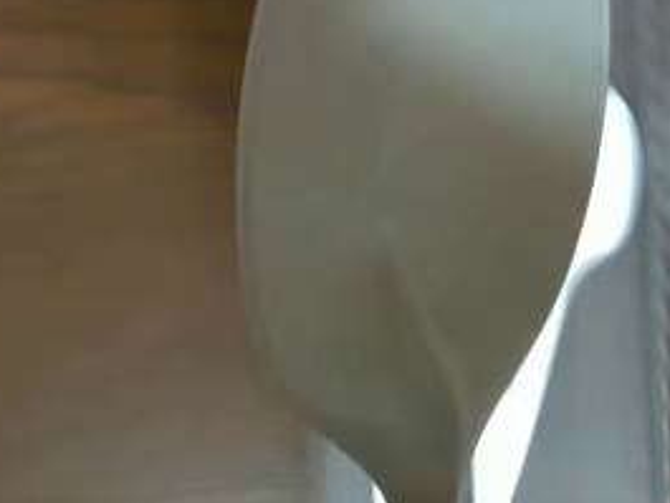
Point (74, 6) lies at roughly 278 millimeters from the camera.
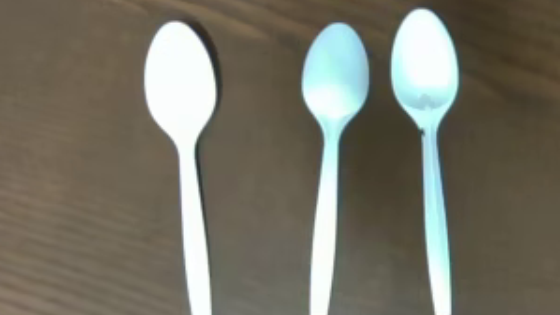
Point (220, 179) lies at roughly 344 millimeters from the camera.
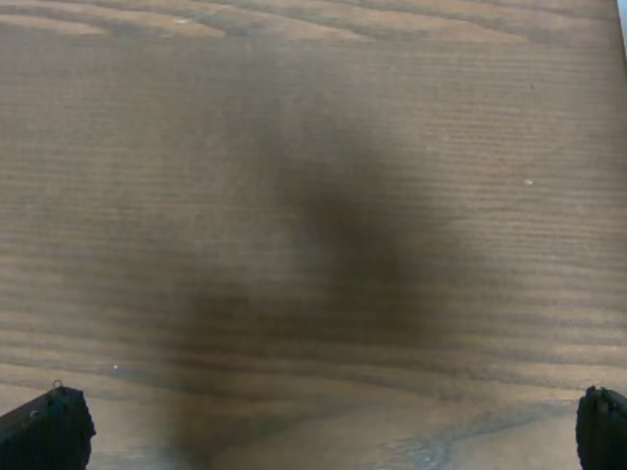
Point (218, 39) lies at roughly 270 millimeters from the camera.
